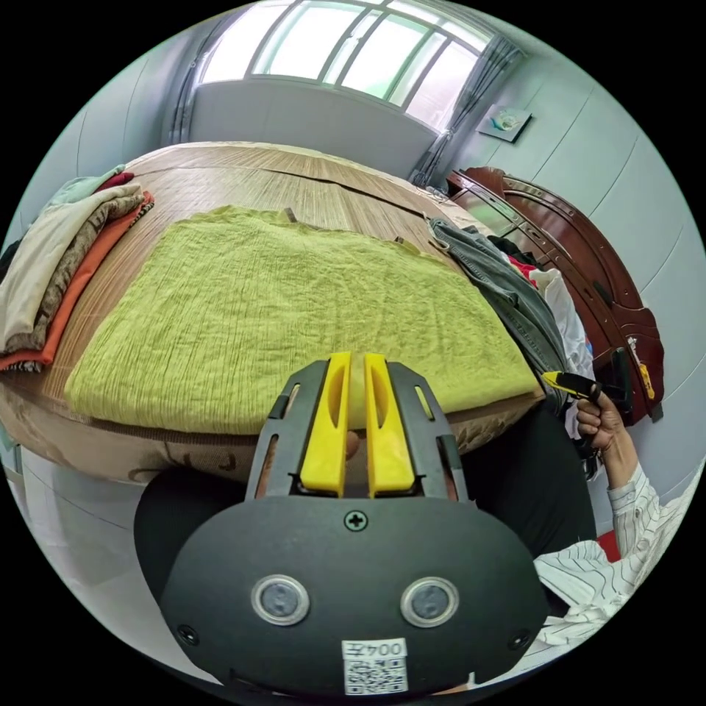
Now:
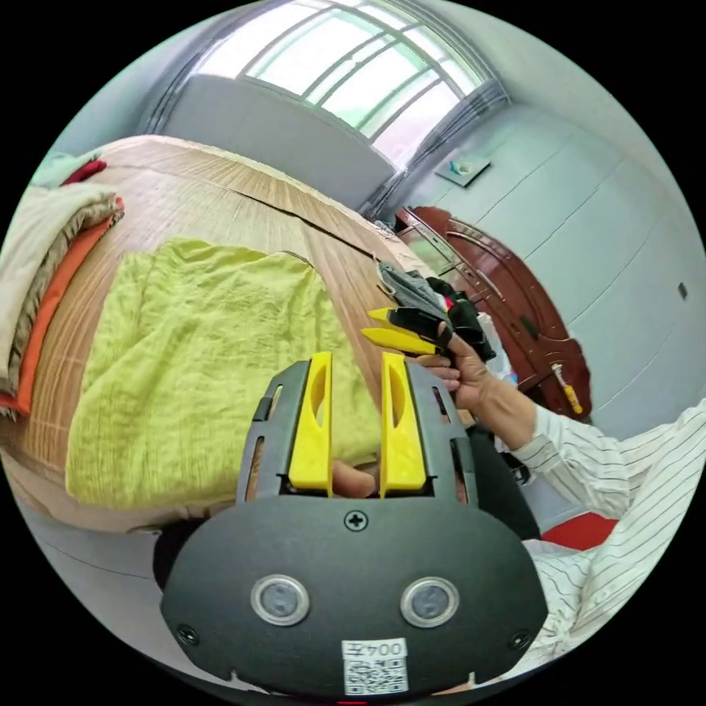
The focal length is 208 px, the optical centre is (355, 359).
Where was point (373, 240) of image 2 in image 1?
[424, 203]
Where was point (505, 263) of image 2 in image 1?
[572, 222]
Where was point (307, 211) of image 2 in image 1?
[345, 178]
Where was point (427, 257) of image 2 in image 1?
[489, 221]
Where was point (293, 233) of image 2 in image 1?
[329, 197]
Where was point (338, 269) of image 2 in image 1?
[382, 226]
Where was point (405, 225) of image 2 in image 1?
[459, 188]
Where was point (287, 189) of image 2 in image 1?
[324, 163]
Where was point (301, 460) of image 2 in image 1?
moved
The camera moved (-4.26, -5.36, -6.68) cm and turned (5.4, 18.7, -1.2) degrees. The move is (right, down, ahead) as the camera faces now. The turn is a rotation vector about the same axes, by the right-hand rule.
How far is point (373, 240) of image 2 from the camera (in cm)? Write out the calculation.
In image 1: (424, 203)
Lens distortion: too large to triangulate
Depth: about 131.9 cm
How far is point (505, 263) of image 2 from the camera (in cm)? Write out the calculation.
In image 1: (572, 222)
Lens distortion: too large to triangulate
Depth: about 135.4 cm
